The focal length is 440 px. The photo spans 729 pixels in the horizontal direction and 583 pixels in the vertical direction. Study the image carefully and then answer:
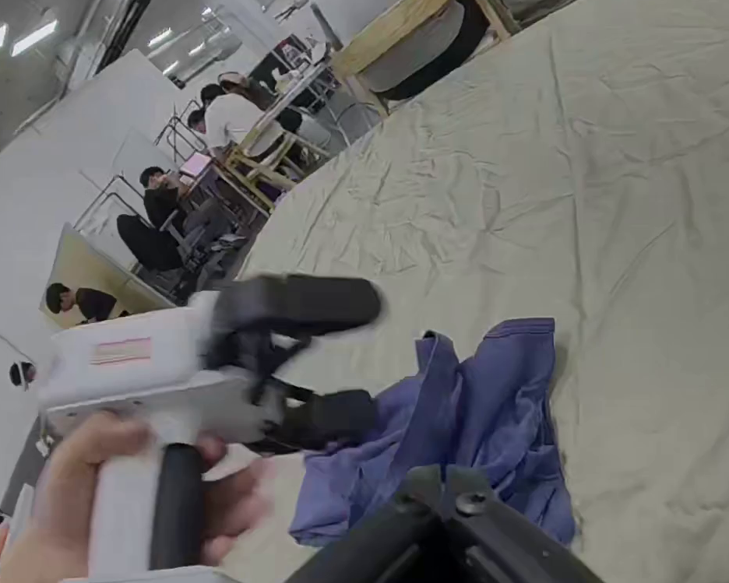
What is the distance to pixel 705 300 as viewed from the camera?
251 mm

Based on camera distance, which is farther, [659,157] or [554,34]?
[554,34]

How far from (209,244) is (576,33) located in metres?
3.923

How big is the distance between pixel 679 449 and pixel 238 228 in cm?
447.8

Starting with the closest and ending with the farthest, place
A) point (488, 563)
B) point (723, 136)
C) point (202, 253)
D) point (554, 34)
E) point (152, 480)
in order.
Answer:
point (488, 563), point (152, 480), point (723, 136), point (554, 34), point (202, 253)

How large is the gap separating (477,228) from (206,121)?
3.437m

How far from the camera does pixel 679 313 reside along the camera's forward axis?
26.3cm

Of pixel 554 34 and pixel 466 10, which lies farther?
pixel 466 10

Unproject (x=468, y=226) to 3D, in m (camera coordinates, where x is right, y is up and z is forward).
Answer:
(0.131, 0.083, 0.545)

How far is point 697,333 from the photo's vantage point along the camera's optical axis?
244 mm

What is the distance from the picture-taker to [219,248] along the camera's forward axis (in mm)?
4193

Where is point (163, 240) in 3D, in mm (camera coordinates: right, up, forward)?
(-1851, 450, 3816)

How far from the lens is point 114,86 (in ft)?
17.924

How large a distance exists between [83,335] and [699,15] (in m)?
0.789

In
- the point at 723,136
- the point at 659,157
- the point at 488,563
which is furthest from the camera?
the point at 659,157

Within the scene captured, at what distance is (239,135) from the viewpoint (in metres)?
3.334

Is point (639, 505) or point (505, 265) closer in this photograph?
point (639, 505)

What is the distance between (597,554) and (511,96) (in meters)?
0.705

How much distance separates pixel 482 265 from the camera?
0.475 metres

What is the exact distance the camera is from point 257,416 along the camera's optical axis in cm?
23.8

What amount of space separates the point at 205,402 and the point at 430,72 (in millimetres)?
1294

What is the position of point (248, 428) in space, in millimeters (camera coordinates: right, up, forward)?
(-67, -77, 241)

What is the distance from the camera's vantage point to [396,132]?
3.351 ft
